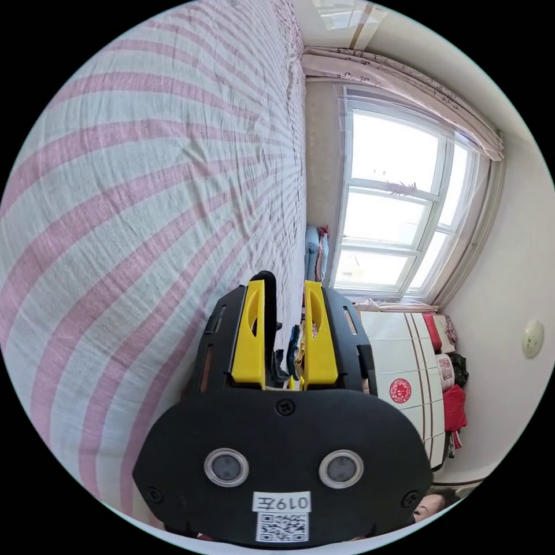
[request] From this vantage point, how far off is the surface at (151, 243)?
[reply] 8.1 cm
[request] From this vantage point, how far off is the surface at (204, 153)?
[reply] 10.8 cm
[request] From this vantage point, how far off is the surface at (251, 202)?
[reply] 23.7 cm
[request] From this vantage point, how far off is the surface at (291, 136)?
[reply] 47.9 cm
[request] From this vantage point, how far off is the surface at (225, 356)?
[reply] 6.9 cm
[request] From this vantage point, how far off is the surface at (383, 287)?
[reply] 257.0 cm
